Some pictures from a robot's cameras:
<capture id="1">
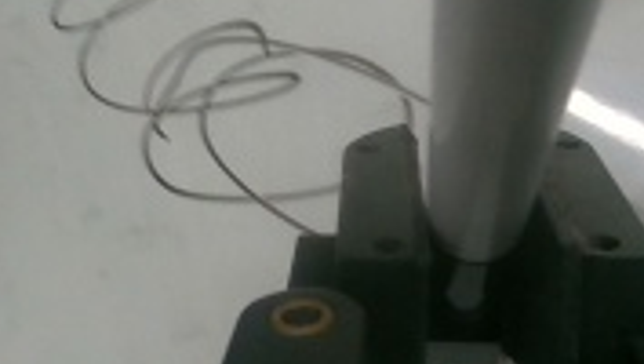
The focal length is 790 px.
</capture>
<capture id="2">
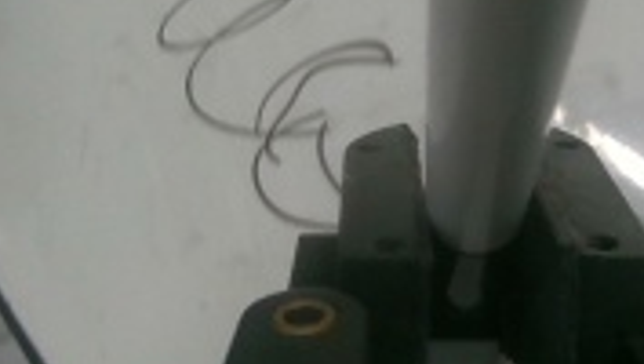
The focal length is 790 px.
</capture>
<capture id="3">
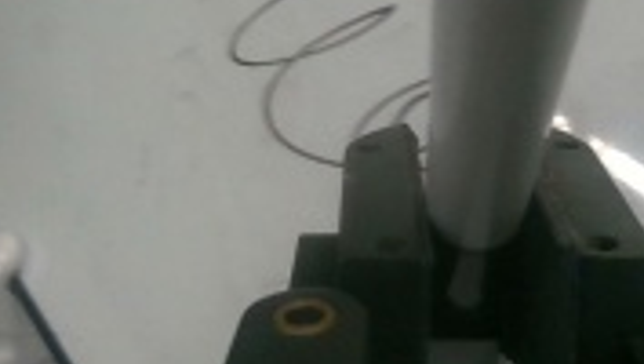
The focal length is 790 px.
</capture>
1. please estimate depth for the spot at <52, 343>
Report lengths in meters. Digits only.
0.171
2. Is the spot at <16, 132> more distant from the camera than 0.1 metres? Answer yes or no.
yes
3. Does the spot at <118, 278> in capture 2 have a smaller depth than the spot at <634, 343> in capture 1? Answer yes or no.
no
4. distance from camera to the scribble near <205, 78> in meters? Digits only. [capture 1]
0.161
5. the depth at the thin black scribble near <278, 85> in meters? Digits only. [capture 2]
0.158
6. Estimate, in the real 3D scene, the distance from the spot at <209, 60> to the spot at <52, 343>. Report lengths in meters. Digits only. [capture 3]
0.068
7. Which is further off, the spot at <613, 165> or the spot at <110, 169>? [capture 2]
spot at <110, 169>
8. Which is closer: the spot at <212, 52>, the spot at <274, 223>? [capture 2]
spot at <274, 223>
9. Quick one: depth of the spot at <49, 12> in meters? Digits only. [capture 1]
0.195
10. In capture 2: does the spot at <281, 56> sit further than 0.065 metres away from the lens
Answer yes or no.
yes
